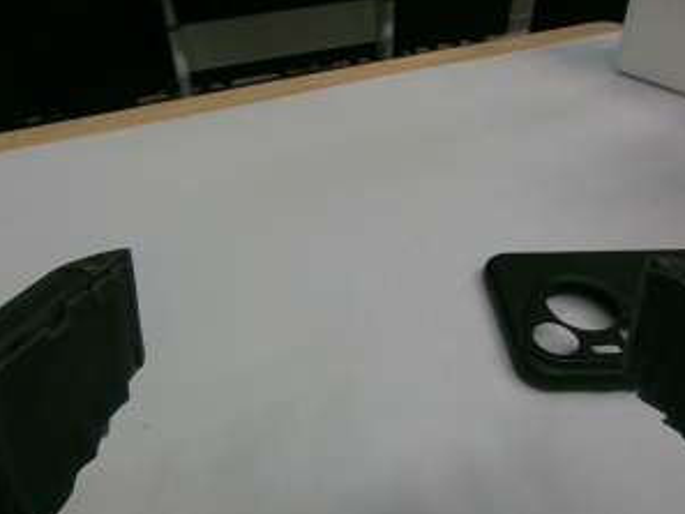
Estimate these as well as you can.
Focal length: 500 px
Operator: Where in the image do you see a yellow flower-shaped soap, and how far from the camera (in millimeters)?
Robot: can't see any yellow flower-shaped soap
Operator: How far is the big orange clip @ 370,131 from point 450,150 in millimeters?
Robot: not in the image
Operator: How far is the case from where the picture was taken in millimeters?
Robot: 214
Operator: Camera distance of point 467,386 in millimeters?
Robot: 198
